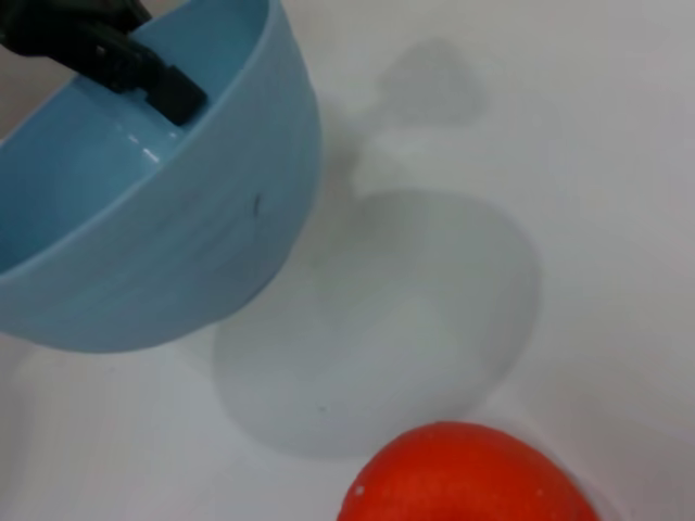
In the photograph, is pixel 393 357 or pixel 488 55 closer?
pixel 393 357

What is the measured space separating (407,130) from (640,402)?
0.202 metres

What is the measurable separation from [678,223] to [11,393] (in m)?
0.324

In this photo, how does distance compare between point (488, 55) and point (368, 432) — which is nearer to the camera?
point (368, 432)

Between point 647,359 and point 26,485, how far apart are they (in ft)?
0.854

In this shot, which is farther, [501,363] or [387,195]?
[387,195]

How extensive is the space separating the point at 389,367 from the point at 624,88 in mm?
187

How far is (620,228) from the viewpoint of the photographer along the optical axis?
0.877 feet

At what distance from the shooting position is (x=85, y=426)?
0.998ft

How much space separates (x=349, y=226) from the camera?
32.8 centimetres

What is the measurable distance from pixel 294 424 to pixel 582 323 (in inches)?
4.56

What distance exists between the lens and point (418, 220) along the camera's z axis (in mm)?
312

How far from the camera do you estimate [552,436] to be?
0.218 metres

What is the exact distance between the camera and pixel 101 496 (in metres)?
0.271

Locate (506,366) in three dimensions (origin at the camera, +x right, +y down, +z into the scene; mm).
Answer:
(56, 38, 242)

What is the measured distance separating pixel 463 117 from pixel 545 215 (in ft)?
0.310

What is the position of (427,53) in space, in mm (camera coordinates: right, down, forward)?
(46, -132, 418)

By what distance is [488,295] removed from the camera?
26.7 centimetres

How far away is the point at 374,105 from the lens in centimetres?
39.7

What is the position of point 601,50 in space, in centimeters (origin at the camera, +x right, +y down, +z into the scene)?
(13.2, -11.3, 35.5)

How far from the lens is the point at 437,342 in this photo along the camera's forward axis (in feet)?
0.854
